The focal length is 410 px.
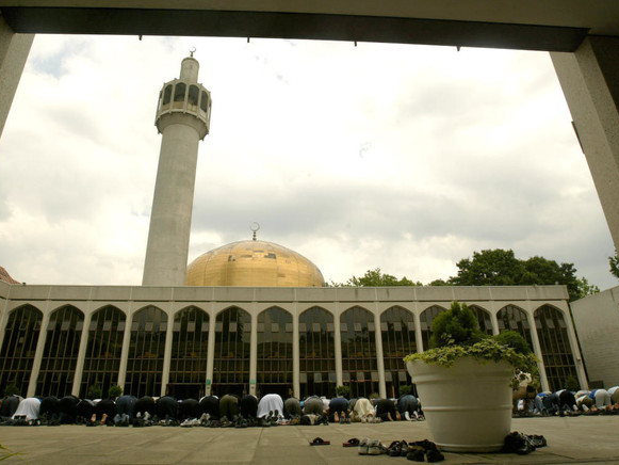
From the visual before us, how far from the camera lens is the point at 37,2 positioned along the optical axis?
3.39 metres

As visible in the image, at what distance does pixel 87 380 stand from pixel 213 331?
9.76 meters

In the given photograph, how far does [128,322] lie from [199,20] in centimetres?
3193

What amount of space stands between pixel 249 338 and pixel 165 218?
11.6 meters

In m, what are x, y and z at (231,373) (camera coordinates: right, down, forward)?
(-5.99, 10.83, 31.05)

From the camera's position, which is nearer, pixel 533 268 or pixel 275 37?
pixel 275 37

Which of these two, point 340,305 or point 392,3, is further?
point 340,305

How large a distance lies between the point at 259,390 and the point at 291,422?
19.1 metres

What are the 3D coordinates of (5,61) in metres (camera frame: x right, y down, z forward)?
(-2.68, -1.51, 3.51)

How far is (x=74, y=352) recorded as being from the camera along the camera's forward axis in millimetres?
30547

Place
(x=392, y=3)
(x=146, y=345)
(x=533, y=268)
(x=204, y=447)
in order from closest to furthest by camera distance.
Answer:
(x=392, y=3), (x=204, y=447), (x=146, y=345), (x=533, y=268)

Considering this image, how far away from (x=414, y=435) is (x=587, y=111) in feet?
18.2

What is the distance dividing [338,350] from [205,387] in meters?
10.6

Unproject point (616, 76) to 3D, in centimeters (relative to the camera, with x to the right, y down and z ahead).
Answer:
(271, -138, 369)

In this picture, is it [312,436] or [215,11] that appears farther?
[312,436]

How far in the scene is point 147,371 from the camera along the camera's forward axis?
30.4m

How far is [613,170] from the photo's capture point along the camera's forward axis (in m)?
3.61

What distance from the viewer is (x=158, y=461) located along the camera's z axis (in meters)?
4.31

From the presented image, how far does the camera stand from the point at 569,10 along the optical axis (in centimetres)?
361

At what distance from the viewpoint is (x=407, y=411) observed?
49.5 ft

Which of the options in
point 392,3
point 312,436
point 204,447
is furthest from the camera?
point 312,436

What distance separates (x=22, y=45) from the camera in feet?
12.4

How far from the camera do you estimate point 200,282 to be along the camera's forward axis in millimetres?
41856
